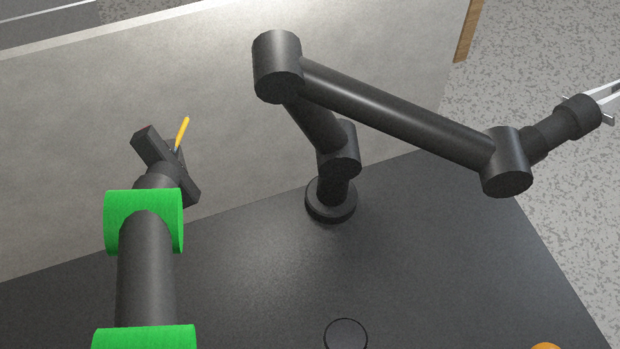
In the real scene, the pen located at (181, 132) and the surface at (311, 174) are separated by 0.6 m, point to point.
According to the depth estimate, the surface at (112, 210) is 1.0 m from the camera.
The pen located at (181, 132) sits 1.3 m from the camera.
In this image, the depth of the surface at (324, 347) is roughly 1.3 m.
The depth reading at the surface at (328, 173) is 1.4 m.
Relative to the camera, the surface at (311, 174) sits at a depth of 1.9 m.
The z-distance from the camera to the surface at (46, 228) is 1.6 m.
